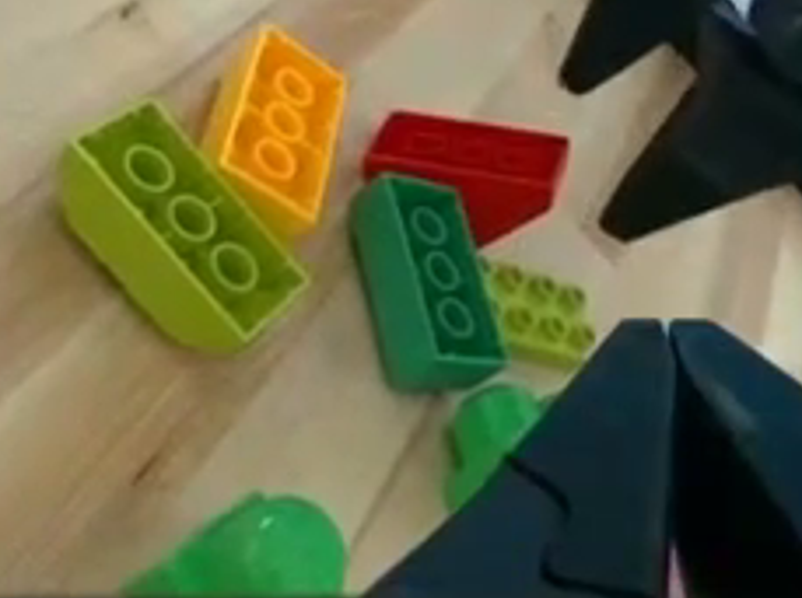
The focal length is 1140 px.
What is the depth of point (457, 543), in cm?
6.4
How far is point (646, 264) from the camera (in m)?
0.49
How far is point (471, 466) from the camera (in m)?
0.33
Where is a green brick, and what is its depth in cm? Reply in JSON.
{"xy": [422, 292], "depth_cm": 33.6}
